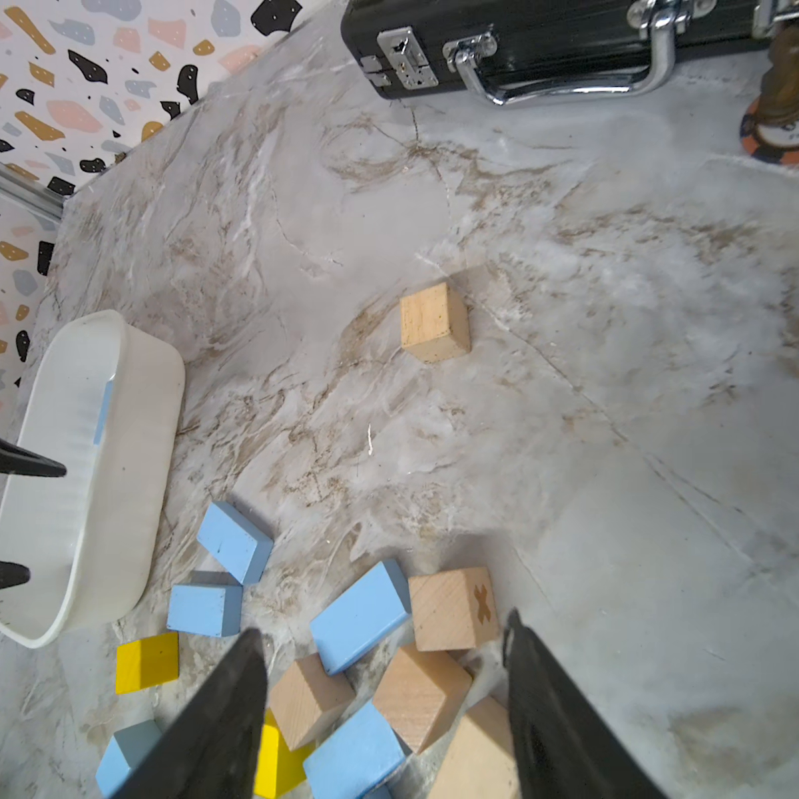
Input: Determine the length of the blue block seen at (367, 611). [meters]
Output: ~0.064 meters
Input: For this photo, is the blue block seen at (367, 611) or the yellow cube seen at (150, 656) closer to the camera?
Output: The blue block
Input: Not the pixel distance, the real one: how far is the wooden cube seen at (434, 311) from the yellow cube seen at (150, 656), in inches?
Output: ~11.7 inches
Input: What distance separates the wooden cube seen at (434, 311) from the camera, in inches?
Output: ~9.5 inches
